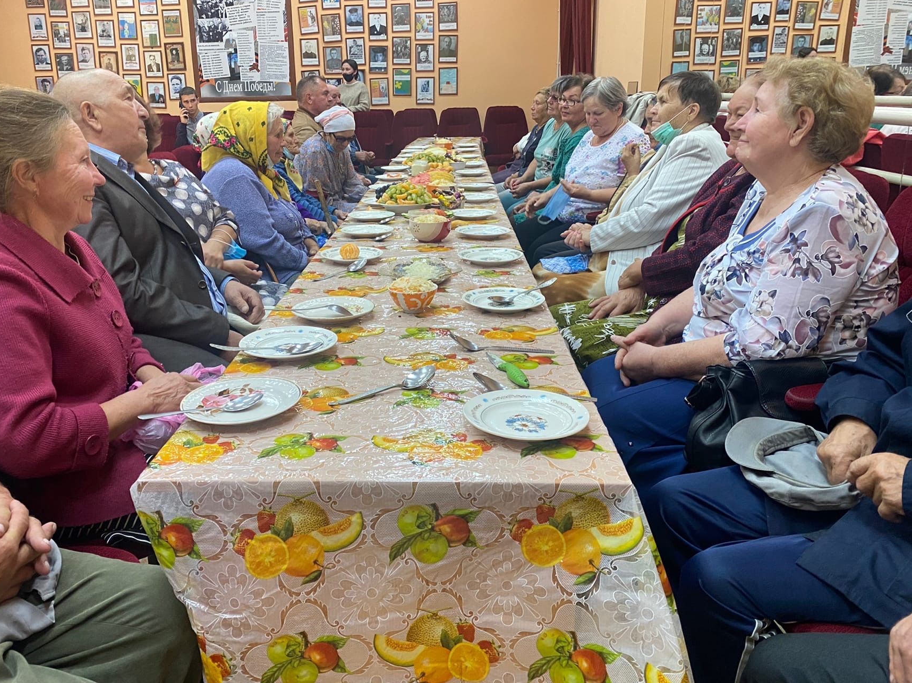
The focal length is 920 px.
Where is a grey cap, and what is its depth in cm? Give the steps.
Location: (786, 464)
Edge pixels: (733, 426), (851, 507)
Size in pixels = √((851 - 733)² + (507 - 426)²) = 143 px
Actual size ≈ 25.5 cm
Distance = focal length · actual size / size in pixels = 920 · 25.5 / 143 = 164.1 cm
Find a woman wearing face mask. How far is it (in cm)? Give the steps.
Location: (643, 194)
Edge pixels: (559, 302), (716, 86)
Size in pixels = √((716 - 559)² + (302 - 86)²) = 267 px
Actual size ≈ 88.6 cm
Distance = focal length · actual size / size in pixels = 920 · 88.6 / 267 = 305.3 cm
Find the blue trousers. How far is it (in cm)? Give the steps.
Location: (644, 424)
Edge pixels: (609, 357), (668, 477)
Size in pixels = √((668 - 609)² + (477 - 357)²) = 134 px
Actual size ≈ 29.2 cm
Distance = focal length · actual size / size in pixels = 920 · 29.2 / 134 = 200.5 cm
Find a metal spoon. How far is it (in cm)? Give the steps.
Location: (212, 410)
Edge pixels: (138, 418), (263, 397)
Size in pixels = √((263 - 138)² + (418 - 397)²) = 127 px
Actual size ≈ 21.2 cm
Distance = focal length · actual size / size in pixels = 920 · 21.2 / 127 = 153.6 cm
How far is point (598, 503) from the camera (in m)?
1.298
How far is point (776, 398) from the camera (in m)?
1.775
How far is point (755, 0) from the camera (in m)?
3.782
